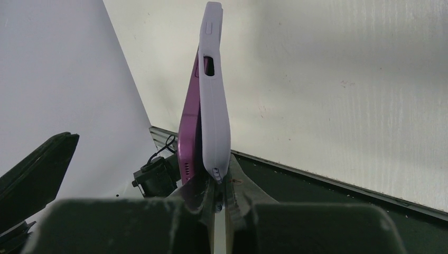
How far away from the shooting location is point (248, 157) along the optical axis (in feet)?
1.222

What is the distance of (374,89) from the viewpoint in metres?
0.183

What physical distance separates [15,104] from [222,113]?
29.54 inches

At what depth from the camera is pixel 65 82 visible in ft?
2.154

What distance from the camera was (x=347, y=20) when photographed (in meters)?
0.178

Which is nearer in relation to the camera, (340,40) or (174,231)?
(174,231)

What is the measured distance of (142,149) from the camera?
812mm

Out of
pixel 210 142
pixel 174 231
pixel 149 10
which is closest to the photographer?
pixel 174 231

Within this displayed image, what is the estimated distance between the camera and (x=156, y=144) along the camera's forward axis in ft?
2.690

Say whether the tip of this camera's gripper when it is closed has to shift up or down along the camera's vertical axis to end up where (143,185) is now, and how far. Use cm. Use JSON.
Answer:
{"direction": "down", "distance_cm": 10.7}

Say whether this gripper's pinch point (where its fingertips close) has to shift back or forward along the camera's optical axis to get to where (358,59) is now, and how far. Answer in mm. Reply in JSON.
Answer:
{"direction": "forward", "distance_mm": 35}

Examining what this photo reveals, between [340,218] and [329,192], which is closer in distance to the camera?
[340,218]

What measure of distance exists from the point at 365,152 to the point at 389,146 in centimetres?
2.2

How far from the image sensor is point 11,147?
607 mm

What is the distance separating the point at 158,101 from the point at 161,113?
0.034m

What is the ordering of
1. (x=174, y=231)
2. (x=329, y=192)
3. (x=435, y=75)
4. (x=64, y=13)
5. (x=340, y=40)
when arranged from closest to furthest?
1. (x=174, y=231)
2. (x=435, y=75)
3. (x=340, y=40)
4. (x=329, y=192)
5. (x=64, y=13)

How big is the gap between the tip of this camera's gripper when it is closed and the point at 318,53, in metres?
0.137

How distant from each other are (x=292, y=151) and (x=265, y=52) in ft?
0.408

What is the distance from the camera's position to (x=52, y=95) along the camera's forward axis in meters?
0.642

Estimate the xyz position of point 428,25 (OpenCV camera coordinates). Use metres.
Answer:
(0.130, -0.066, 0.144)

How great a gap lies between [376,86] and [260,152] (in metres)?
0.185

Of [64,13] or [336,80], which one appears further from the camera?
[64,13]

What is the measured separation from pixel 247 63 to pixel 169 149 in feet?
1.411

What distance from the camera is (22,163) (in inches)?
5.42

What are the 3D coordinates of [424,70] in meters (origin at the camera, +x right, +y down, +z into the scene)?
(0.136, -0.040, 0.154)

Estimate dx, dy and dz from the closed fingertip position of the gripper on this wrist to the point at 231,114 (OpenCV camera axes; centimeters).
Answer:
(1.3, -4.1, 21.2)

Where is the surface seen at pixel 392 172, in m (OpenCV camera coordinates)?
(0.147, 0.038, 0.198)
